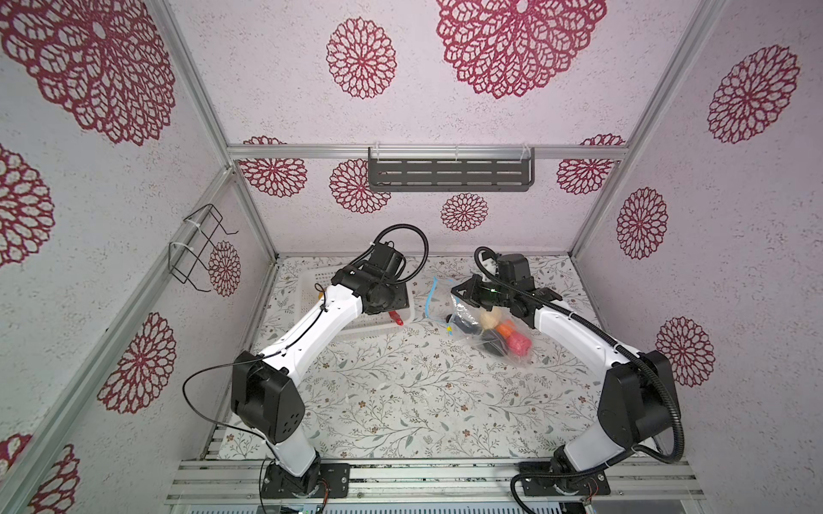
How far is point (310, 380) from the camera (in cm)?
91.9
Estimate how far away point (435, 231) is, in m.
1.215
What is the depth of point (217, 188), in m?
0.891
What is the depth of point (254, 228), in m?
1.138
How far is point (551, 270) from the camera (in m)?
1.191
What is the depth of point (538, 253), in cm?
126.7
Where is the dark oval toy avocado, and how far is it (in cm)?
(496, 348), 88.2 cm
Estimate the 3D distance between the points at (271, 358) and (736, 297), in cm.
90.9
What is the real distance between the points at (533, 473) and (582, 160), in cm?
90.3
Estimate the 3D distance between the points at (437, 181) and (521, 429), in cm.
72.8
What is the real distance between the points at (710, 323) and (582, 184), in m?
0.549
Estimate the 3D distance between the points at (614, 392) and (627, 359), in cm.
5.4
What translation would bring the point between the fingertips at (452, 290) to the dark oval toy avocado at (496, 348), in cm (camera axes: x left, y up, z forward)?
-12.2, -16.2, 2.0
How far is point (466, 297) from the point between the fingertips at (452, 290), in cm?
10.6
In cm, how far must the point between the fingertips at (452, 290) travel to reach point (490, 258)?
13.6
